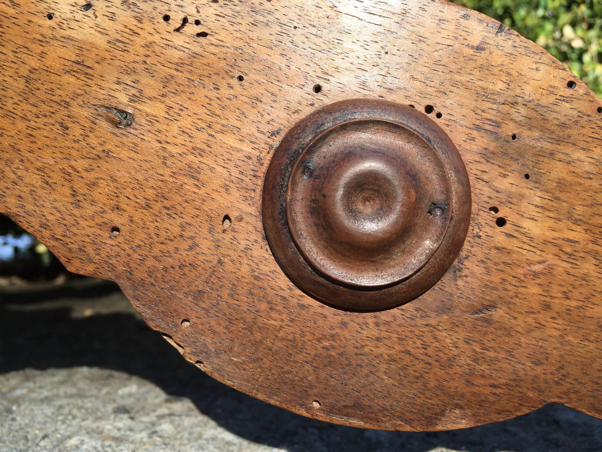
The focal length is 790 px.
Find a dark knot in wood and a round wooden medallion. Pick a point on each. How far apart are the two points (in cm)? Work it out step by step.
Dark knot in wood: at (118, 115), depth ≈ 19.9 cm
Round wooden medallion: at (366, 203), depth ≈ 18.9 cm
Difference in the image plane ≈ 6.6 cm
Depth difference = 19.9 − 18.9 = 1.0 cm
Total distance = √(difference in the image plane² + depth difference²) = √(6.6² + 1.0²) = 6.7 cm
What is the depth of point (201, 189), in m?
0.199
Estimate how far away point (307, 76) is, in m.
0.196
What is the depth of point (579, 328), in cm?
19.8
